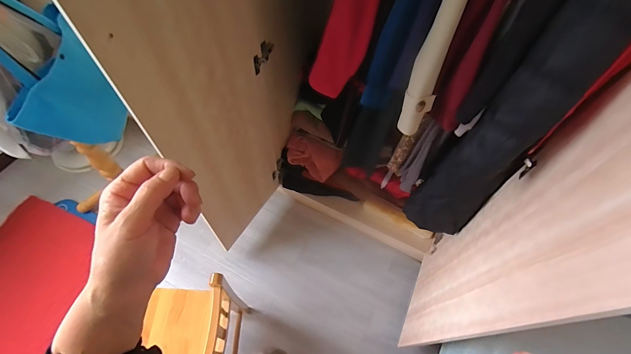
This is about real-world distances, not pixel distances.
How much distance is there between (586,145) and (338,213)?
0.98 m

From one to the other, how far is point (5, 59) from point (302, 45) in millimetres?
776

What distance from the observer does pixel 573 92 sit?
1.611 ft

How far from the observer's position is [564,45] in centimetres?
45.9

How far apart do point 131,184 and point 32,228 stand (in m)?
1.62

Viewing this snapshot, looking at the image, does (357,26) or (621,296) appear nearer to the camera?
(621,296)

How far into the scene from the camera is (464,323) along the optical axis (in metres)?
0.69

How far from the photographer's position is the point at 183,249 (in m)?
1.31

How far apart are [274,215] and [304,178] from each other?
231 millimetres

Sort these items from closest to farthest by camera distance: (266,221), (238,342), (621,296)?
(621,296) → (238,342) → (266,221)

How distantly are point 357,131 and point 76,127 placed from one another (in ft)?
2.69

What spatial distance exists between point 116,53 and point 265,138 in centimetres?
65.0

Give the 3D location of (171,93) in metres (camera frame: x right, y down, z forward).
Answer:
(-0.300, -0.175, 0.640)

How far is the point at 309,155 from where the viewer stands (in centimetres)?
131.9

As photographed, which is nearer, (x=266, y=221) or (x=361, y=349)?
(x=361, y=349)

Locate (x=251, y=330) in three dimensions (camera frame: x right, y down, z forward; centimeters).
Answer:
(-24.7, 59.0, 117.6)

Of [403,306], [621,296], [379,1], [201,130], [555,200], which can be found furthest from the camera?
[403,306]

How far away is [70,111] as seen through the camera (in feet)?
2.69

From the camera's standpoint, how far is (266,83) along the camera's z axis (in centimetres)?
96.2

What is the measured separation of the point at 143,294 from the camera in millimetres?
281

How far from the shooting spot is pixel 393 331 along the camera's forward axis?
3.959 feet

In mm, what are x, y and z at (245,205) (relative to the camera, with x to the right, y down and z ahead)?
(-285, 117, 1249)

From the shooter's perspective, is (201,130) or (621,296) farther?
(201,130)
